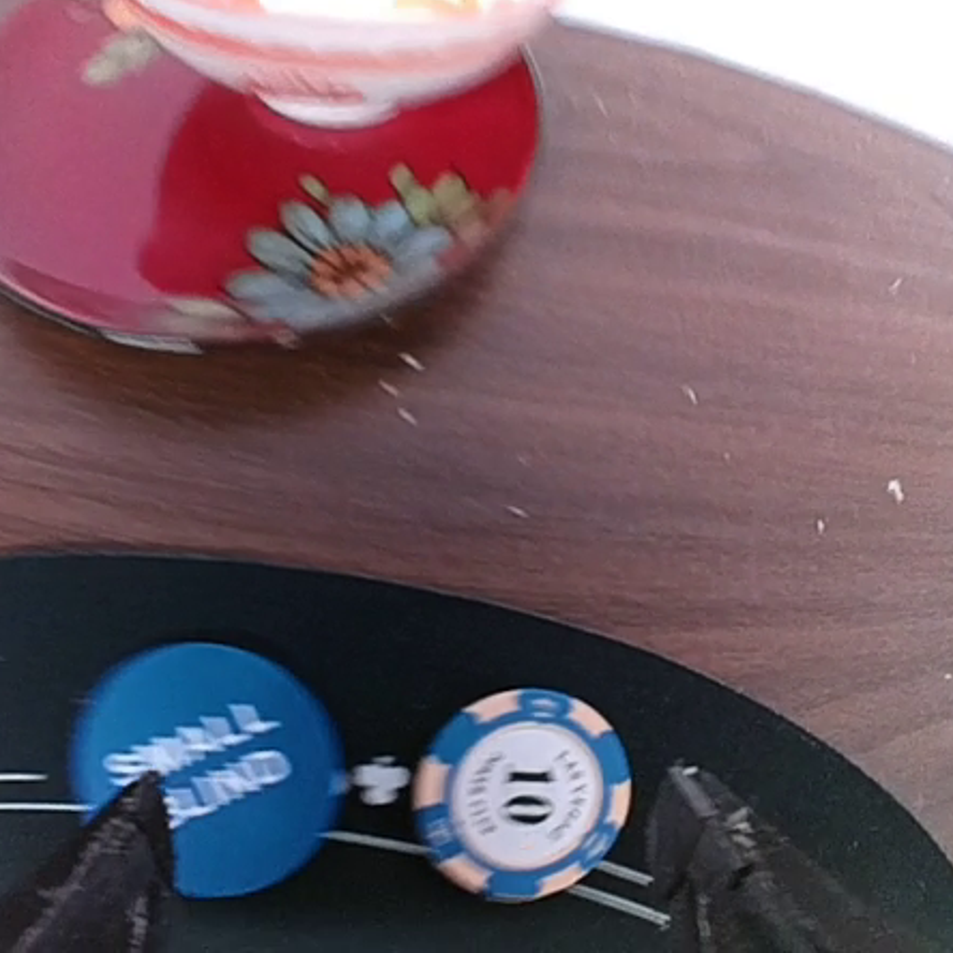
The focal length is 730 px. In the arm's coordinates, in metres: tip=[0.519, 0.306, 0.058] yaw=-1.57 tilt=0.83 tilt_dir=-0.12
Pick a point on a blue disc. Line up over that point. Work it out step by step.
Blue disc: at (241, 743)
Going straight down, the gripper lands at: (395, 800)
Gap right in the picture ≈ -0.028 m
Gap up in the picture ≈ 0.010 m
Picture right, in the arm's axes = (cos(yaw), sin(yaw)) = (cos(-1.57), sin(-1.57)) = (0.001, -1.000)
Picture up, in the arm's axes = (-sin(yaw), cos(yaw)) = (1.000, 0.001)
Move = gap right · picture right + gap up · picture up = -0.028 · (0.001, -1.000) + 0.010 · (1.000, 0.001) = (0.010, 0.028) m
Target = tip + move = (0.519, 0.306) + (0.010, 0.028) = (0.529, 0.334) m
Distance to move = √(0.010² + 0.028²) = 0.030 m
Lined up already (within 0.02 m)? 0.030 ≥ 0.02, so no
